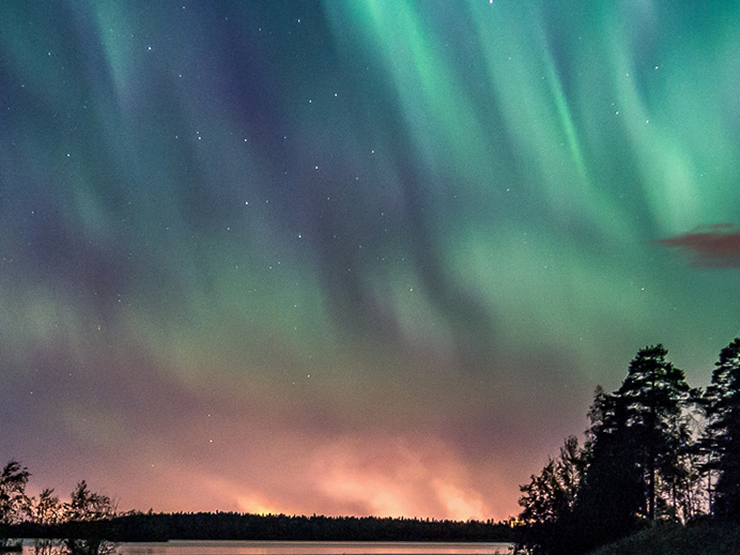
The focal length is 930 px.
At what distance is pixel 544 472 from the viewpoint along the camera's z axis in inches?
1970

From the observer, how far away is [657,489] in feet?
196

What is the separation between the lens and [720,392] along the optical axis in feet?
212

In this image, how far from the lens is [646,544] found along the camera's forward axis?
22310 millimetres

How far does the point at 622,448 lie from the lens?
5633 cm
